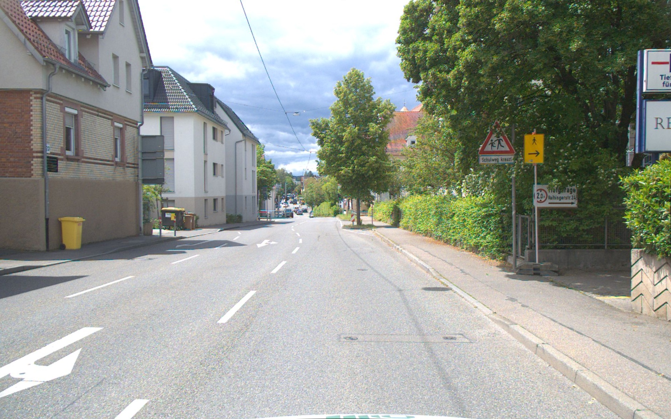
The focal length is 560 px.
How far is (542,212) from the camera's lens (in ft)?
42.1

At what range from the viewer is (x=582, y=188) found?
12.4 meters

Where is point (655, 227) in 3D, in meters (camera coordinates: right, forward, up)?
(4.08, 7.31, -0.26)

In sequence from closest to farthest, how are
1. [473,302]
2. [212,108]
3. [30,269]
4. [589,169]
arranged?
[473,302] < [589,169] < [30,269] < [212,108]

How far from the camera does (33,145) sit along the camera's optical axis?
18.6m

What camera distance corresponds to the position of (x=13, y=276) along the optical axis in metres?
13.1

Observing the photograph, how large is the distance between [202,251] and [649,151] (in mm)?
15764

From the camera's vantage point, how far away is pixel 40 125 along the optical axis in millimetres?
18171

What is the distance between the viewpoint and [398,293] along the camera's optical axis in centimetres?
1011

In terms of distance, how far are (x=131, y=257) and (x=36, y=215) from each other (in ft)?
11.9

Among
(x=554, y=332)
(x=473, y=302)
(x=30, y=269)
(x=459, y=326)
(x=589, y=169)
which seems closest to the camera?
(x=554, y=332)

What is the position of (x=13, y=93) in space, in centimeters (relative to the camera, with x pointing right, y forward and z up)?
(-1072, 1850, 353)

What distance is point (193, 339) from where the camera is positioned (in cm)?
639

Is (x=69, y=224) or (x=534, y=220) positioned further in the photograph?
(x=69, y=224)

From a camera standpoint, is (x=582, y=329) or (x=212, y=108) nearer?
(x=582, y=329)

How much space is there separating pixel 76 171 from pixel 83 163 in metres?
0.67

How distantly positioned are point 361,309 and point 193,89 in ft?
135

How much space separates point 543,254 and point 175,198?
32.3 m

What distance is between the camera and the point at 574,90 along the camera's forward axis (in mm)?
13393

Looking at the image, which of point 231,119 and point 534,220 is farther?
point 231,119

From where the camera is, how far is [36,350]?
19.4 ft

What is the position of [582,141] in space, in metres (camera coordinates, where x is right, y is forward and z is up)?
(5.30, 12.41, 1.35)

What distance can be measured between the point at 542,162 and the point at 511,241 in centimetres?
223
